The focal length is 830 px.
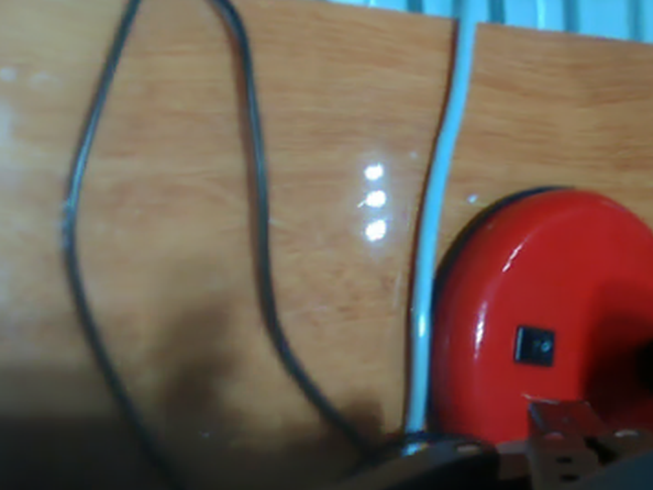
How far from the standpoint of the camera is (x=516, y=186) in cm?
35.1

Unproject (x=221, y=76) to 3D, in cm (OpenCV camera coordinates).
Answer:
(-3.6, -5.8, 28.8)

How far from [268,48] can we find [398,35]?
0.057 meters

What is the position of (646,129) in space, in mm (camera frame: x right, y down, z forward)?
(157, -57, 394)

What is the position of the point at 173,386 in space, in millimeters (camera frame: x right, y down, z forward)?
(-48, 45, 274)

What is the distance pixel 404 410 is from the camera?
31.6 cm

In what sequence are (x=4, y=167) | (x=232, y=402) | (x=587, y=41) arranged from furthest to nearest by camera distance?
1. (x=587, y=41)
2. (x=232, y=402)
3. (x=4, y=167)

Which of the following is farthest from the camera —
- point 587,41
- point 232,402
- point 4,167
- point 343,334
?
point 587,41

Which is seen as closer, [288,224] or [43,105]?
[43,105]

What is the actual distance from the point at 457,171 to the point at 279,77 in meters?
0.085

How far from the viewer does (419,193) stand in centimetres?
32.5

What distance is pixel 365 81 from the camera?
12.46 inches

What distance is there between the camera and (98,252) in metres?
0.265

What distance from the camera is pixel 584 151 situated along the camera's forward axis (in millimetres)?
372

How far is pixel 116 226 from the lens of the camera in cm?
26.9

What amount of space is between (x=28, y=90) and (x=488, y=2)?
0.638 ft

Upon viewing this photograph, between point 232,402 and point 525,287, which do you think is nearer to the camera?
point 232,402

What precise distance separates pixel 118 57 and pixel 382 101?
0.326ft

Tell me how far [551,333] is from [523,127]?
0.305 ft

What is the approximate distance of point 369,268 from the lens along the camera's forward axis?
1.025ft

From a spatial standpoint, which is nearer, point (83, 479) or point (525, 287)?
point (83, 479)

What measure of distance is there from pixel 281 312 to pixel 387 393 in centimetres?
5.4

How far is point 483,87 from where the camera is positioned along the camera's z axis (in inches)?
13.58
